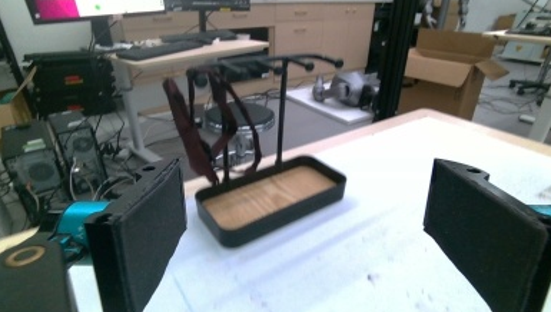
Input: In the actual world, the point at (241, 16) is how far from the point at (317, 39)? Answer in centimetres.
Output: 92.8
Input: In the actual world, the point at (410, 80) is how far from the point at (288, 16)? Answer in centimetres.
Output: 140.8
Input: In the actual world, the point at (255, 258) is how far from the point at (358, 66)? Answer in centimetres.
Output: 378.3
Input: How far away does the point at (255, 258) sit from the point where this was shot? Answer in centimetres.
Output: 34.6
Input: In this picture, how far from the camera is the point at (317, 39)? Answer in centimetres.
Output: 328.7
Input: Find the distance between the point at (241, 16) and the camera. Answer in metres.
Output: 2.728
